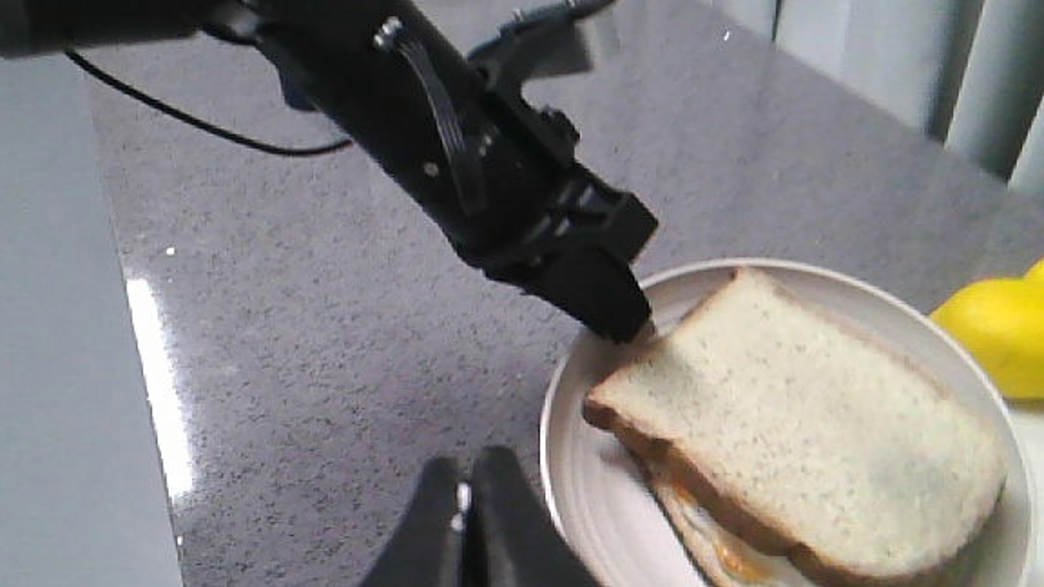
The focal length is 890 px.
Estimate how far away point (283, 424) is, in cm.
53.7
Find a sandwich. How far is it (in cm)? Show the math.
Pixel: (823, 481)
Edges: (691, 556), (918, 370)
Span in pixels = √((918 - 691)² + (556 - 370)²) = 293 px
Real span ≈ 12.6 cm
Distance = focal length × real span / span in pixels = 890 × 12.6 / 293 = 38.3 cm
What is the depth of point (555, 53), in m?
0.363
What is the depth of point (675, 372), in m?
0.407
